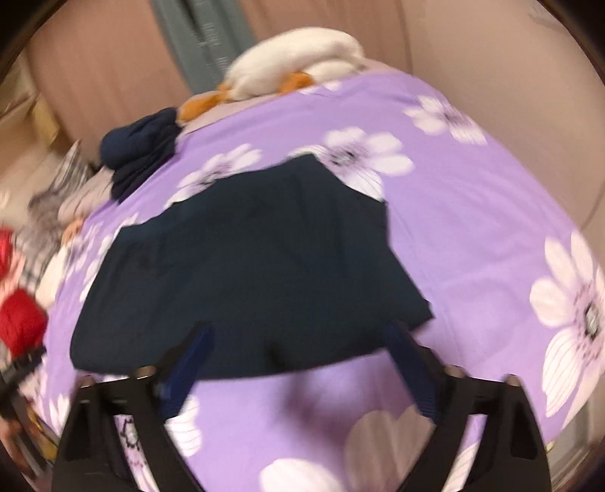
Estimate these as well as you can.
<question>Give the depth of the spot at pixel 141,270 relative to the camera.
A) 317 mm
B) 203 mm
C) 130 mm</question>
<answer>A)</answer>
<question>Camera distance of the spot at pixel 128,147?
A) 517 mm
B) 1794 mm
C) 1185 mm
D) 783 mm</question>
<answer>A)</answer>
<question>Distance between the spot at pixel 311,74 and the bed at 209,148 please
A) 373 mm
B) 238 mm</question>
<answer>A)</answer>
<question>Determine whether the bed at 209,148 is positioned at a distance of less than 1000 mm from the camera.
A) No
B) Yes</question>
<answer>B)</answer>
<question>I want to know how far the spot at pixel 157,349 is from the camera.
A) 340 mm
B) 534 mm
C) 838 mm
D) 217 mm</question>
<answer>D)</answer>
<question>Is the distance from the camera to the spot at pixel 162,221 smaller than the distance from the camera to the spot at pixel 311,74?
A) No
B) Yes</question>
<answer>B)</answer>
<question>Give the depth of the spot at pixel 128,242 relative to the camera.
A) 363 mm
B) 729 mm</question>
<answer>A)</answer>
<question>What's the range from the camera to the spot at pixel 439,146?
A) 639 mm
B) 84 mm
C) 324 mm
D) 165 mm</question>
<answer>C)</answer>
